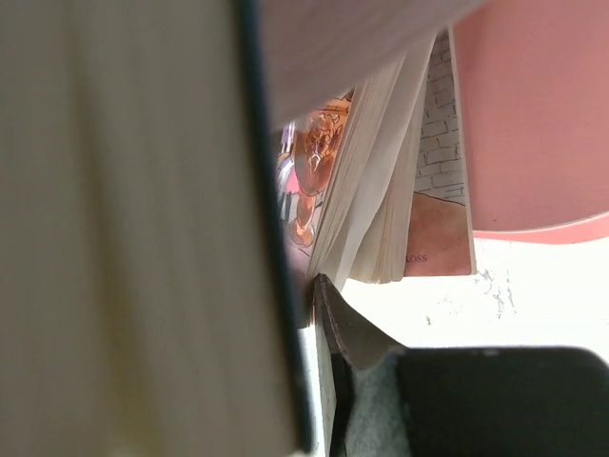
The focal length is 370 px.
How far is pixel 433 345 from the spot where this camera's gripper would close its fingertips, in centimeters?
27.4

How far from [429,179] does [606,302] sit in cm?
22.0

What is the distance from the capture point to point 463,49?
171 mm

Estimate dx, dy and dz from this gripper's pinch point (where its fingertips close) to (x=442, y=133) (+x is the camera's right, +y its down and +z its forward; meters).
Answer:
(0.066, -0.065, 0.022)

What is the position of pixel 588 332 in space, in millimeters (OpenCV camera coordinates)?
(224, 81, 288)

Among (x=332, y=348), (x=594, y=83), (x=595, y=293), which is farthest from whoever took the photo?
(x=595, y=293)

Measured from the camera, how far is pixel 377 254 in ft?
0.49

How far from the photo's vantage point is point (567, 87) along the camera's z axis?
14.4 cm

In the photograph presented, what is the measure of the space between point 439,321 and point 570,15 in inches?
11.16

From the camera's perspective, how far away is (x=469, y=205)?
16.4 cm

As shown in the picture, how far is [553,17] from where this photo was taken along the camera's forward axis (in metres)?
0.15

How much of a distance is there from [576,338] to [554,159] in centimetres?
22.1

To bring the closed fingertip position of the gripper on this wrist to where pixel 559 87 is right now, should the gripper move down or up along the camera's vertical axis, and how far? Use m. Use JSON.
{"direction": "up", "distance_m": 0.077}

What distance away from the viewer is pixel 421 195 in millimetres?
176

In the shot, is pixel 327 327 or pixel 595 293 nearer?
pixel 327 327

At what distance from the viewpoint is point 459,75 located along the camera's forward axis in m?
0.17

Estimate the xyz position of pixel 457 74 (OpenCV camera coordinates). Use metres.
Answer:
(0.072, -0.072, 0.172)

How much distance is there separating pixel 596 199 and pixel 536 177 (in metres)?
0.02

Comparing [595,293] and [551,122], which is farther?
[595,293]

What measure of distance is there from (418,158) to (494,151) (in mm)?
33

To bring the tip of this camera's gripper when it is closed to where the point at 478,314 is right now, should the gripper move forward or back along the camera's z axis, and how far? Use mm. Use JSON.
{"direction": "forward", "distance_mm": 194}

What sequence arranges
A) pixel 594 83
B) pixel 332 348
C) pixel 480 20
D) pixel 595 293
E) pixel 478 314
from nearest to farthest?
pixel 332 348
pixel 594 83
pixel 480 20
pixel 595 293
pixel 478 314

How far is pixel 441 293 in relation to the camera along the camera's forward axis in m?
0.37

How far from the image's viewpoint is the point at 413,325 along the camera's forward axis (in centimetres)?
38.3

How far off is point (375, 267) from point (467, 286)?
0.24 m

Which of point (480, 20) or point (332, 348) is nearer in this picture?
point (332, 348)

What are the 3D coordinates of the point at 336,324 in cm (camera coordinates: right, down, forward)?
(0.8, 2.4, 9.3)
